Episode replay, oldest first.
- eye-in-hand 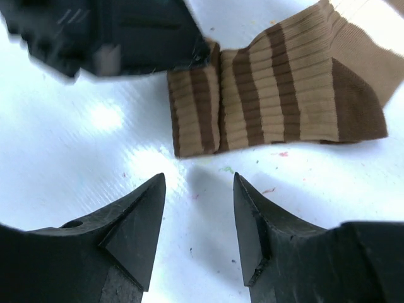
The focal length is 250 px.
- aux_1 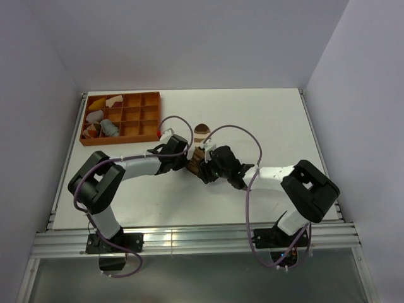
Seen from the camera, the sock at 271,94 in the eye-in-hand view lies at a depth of 16.3 cm.
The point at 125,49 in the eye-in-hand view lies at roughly 11.2 cm from the camera.
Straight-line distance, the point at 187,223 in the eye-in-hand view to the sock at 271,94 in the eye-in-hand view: 10.7 cm.
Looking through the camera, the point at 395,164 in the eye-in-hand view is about 15.7 cm away.
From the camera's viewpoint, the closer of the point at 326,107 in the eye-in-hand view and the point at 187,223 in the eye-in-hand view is the point at 326,107 in the eye-in-hand view.
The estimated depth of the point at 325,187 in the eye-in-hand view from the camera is 16.4 cm.
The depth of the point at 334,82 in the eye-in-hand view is 14.7 cm.
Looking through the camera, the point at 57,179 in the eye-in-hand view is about 20.1 cm away.
